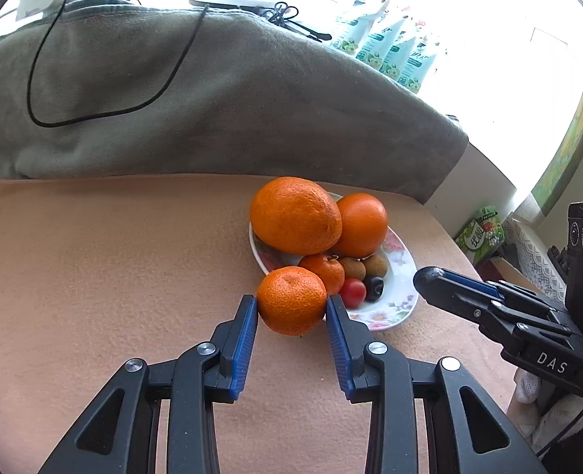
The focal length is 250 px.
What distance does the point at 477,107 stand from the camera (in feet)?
4.131

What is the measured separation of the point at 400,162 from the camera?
36.3 centimetres

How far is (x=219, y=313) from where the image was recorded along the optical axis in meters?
0.170

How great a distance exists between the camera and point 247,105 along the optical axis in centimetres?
21.0

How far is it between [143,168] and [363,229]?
0.230 metres

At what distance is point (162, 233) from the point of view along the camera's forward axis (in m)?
0.201

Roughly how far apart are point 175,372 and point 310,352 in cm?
12.8

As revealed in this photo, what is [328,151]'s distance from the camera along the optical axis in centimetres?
30.1

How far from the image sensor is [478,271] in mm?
650

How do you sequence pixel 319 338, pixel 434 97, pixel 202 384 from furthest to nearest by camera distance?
pixel 434 97 > pixel 319 338 > pixel 202 384

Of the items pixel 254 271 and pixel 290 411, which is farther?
pixel 254 271

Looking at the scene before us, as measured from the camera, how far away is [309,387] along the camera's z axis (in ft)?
0.494

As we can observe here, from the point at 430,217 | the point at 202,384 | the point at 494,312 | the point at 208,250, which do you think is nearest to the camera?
the point at 202,384

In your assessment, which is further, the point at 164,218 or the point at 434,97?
the point at 434,97

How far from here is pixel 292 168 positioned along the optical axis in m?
0.303

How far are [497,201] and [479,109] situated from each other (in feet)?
4.131

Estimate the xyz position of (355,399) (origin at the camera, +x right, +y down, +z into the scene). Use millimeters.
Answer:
(21, 53, 65)

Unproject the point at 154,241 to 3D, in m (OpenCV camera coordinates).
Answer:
(-0.120, 0.004, 0.192)

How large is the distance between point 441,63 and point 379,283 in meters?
1.513

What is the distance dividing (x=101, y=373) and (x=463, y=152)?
59.8 cm

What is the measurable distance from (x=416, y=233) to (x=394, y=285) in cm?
17.6

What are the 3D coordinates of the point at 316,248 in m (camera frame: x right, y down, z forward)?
(0.019, 0.009, 0.183)
